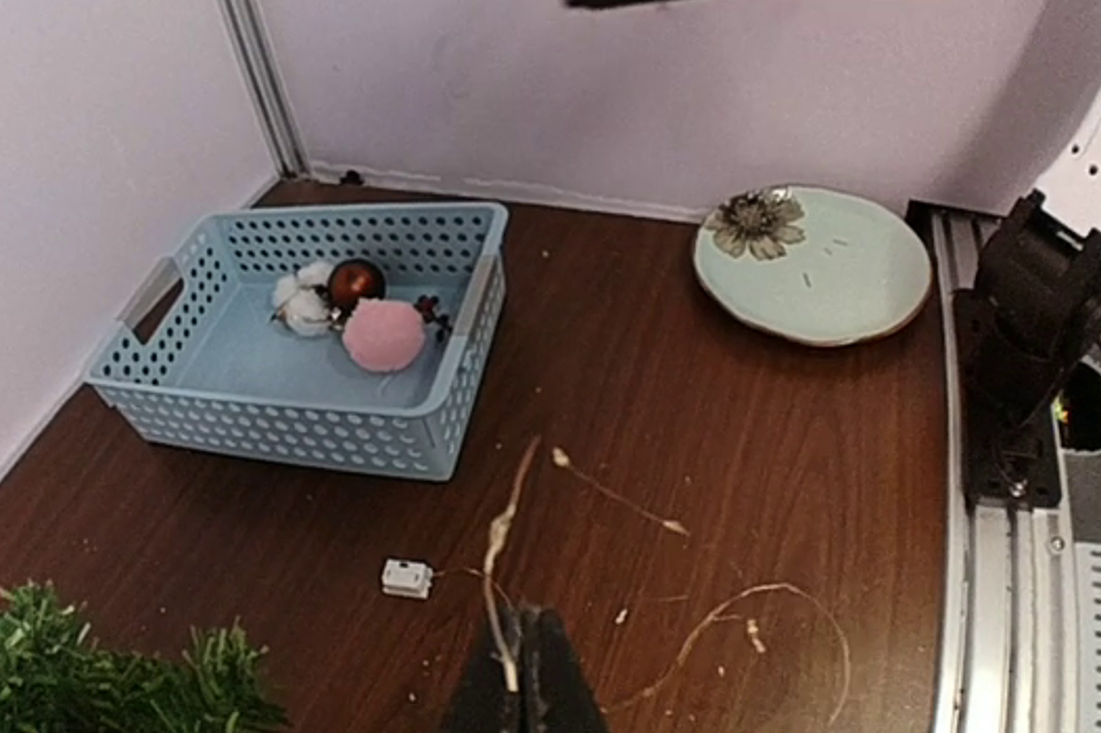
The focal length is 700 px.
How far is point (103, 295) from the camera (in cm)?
62.3
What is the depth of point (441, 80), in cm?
71.0
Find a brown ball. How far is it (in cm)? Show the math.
Position in the image: (354, 282)
Endpoints: (329, 294), (380, 272)
Size in pixels = √((380 - 329)² + (294 - 272)²) = 56 px
True size ≈ 4.6 cm
Distance = focal length × true size / size in pixels = 700 × 4.6 / 56 = 57.5 cm
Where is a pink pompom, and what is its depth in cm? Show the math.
Position in the image: (385, 330)
Endpoints: (343, 333), (424, 339)
Size in pixels = √((424 - 343)² + (339 - 333)²) = 81 px
True size ≈ 6.2 cm
Distance = focal length × true size / size in pixels = 700 × 6.2 / 81 = 53.6 cm
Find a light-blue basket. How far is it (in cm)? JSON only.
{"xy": [377, 418], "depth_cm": 40.0}
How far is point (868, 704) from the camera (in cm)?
28.9
